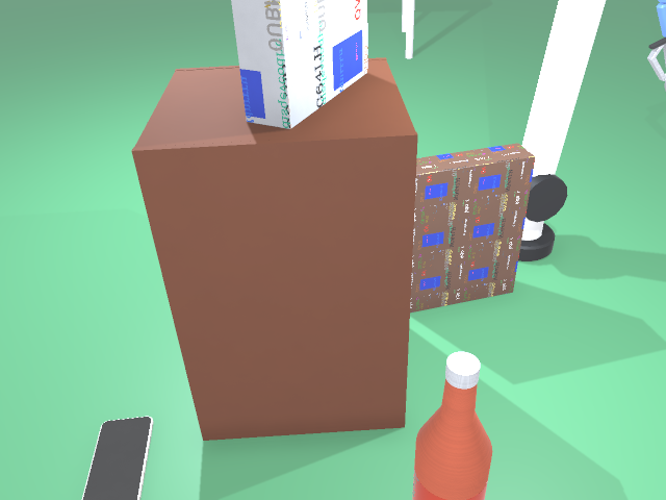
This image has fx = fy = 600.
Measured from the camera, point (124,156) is 64.9 in away.
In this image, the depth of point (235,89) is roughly 29.1 in.
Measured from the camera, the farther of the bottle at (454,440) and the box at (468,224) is the box.
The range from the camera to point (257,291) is 27.7 in.
